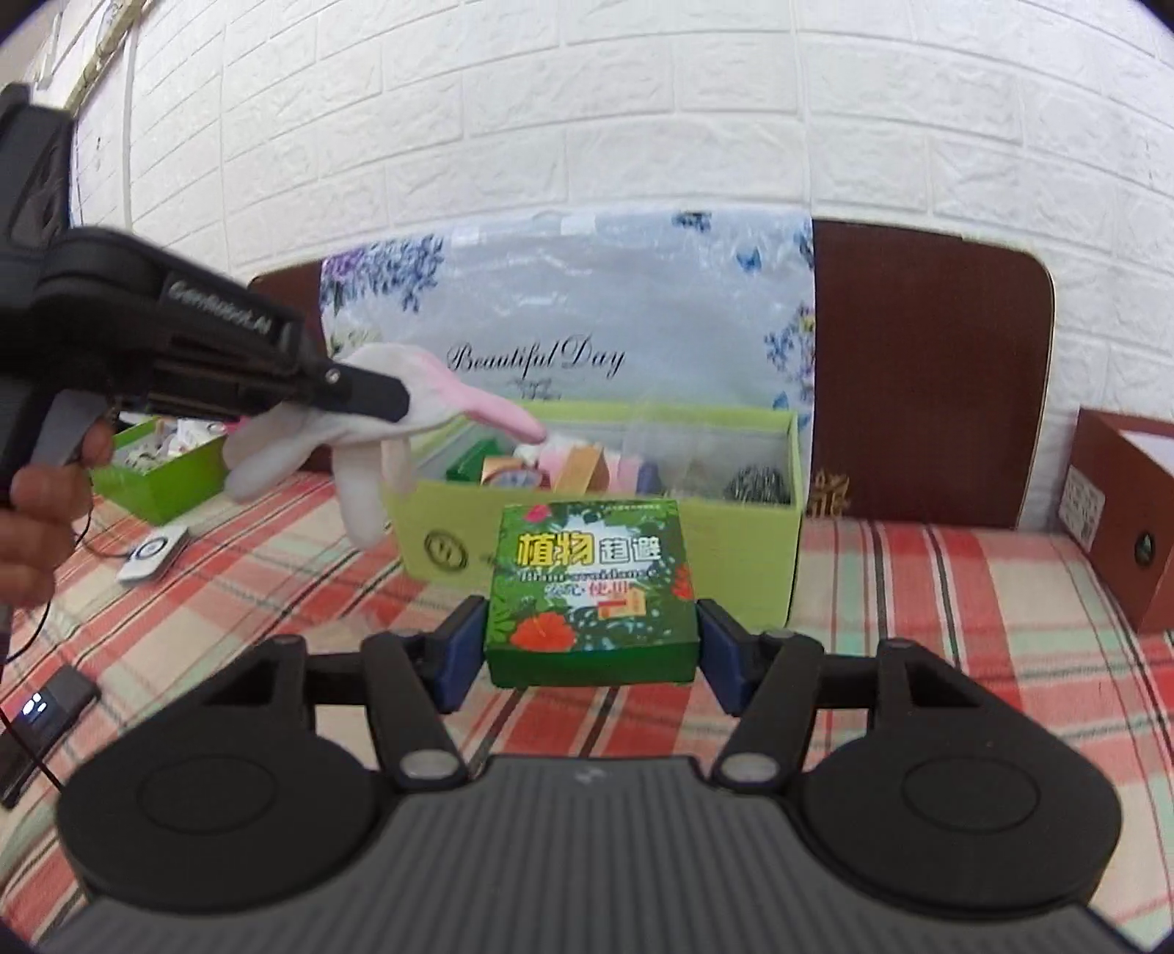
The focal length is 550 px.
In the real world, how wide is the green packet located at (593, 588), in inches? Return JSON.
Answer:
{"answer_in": 2.0}
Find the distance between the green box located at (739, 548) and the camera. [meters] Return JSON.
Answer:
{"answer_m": 0.294}
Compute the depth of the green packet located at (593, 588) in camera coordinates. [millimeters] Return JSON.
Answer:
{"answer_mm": 136}
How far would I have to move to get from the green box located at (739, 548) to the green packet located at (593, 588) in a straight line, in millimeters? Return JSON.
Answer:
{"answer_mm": 178}
